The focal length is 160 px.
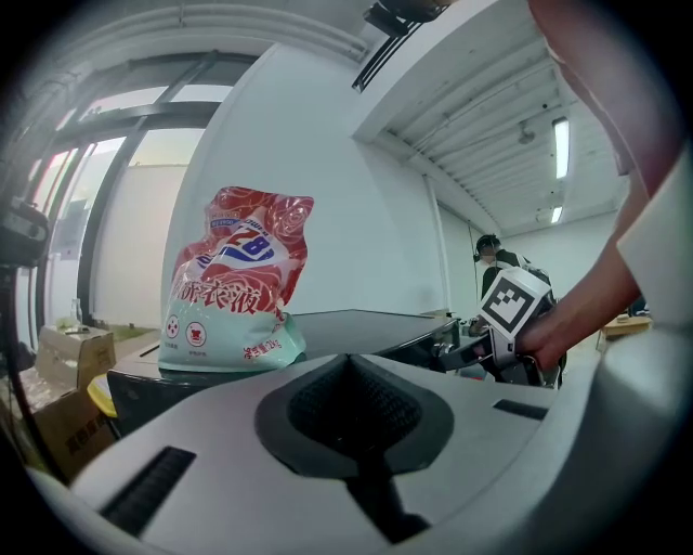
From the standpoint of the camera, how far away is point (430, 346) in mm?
252

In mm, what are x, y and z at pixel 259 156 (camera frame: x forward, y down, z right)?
(873, -799, -582)

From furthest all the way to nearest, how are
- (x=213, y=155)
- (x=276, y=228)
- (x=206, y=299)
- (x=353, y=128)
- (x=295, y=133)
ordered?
(x=353, y=128) → (x=295, y=133) → (x=213, y=155) → (x=276, y=228) → (x=206, y=299)

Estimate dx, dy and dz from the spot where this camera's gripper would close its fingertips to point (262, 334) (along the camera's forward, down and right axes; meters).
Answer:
(0.038, 0.004, -0.091)

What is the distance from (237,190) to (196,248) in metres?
0.109

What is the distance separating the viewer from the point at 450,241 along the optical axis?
246.3 centimetres

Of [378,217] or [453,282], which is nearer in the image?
[378,217]

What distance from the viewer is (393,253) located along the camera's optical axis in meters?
1.388

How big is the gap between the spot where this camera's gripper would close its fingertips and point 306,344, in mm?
137

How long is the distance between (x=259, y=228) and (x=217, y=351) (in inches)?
6.56

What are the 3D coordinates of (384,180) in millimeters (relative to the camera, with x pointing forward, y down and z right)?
(1473, -954, 377)

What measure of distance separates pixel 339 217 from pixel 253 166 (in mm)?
674

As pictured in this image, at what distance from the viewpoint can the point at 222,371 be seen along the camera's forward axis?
4.87 inches

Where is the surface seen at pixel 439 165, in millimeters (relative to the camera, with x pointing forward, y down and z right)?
(1984, -1660, 1373)

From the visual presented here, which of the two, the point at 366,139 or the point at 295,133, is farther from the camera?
the point at 366,139

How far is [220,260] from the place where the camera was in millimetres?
146

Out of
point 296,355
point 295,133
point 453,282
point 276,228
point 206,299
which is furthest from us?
point 453,282

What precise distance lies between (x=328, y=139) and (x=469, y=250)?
327.7 centimetres

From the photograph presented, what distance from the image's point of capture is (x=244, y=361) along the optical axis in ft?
0.422

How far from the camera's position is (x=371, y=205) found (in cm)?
132.5

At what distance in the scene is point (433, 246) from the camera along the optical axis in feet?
5.843

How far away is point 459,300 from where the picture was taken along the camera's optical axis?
241.1cm

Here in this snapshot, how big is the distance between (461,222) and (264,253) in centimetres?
382.3

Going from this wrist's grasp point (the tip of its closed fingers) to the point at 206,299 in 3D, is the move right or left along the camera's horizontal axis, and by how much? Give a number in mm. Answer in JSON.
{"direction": "left", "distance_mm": 138}

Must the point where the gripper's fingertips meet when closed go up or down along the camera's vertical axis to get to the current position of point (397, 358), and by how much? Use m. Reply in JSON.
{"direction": "down", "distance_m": 0.047}

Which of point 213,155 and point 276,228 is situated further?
point 213,155

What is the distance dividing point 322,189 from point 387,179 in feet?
2.587
